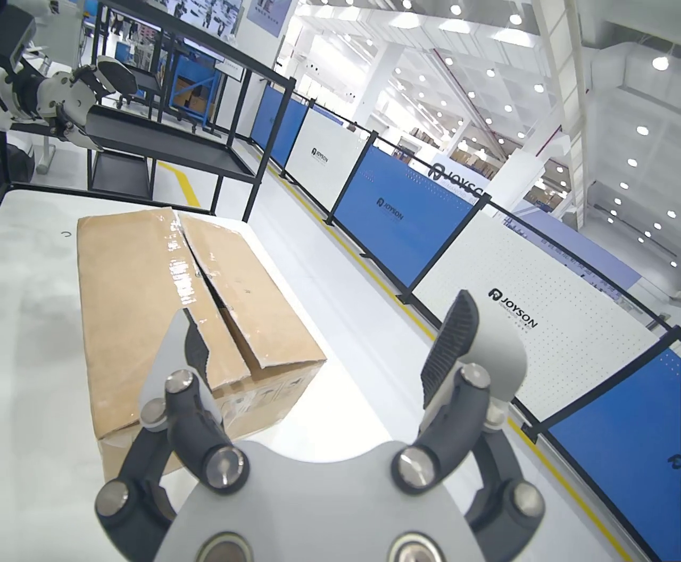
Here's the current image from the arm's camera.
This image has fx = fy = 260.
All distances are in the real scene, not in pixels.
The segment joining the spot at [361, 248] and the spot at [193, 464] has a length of 2.95 meters.
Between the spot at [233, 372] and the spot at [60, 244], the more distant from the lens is the spot at [60, 244].
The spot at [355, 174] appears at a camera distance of 3.05 meters.
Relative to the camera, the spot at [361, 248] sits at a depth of 2.97 meters.
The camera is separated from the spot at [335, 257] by 2.48 meters.
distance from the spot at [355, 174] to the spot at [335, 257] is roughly 1.21 meters
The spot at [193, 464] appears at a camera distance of 0.06 meters.
